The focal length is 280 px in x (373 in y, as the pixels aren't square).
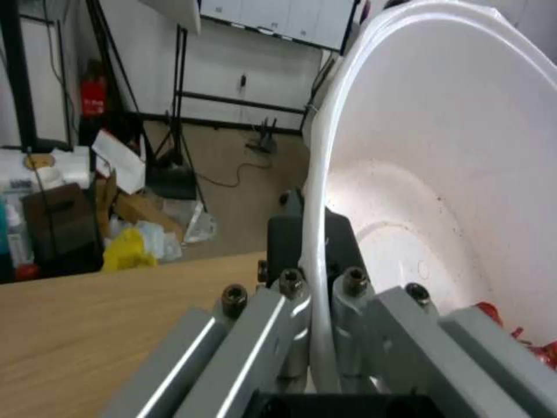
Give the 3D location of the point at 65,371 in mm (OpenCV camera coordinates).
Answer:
(-322, 183, 421)

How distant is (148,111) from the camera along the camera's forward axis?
8.557 ft

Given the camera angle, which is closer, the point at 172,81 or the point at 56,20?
the point at 56,20

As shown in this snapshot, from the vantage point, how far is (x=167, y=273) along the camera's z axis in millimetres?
591

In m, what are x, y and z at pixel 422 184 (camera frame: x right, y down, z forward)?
(0.119, -0.016, 0.233)

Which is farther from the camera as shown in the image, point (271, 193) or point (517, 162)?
point (271, 193)

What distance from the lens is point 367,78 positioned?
7.08 inches

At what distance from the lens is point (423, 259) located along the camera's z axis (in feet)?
0.73

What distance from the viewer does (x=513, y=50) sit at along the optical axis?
0.18 m

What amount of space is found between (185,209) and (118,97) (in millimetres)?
955

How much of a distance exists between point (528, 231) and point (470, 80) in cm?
9.6

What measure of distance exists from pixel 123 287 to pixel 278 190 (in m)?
2.13

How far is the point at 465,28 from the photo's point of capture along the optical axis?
0.18 meters

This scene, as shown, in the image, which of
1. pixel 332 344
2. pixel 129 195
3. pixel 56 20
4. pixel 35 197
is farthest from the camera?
pixel 129 195

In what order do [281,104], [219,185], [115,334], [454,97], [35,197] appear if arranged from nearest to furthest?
[454,97] < [115,334] < [35,197] < [219,185] < [281,104]

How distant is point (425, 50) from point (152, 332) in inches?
20.16

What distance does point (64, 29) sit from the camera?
1349mm

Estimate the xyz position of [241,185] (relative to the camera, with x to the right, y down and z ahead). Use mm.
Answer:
(-330, -163, 2494)

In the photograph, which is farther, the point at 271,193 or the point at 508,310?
the point at 271,193

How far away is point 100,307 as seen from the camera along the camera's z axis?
0.50 meters

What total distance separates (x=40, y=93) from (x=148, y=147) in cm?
87.3

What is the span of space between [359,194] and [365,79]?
6.7 centimetres

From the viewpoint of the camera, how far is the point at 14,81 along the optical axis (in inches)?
33.59
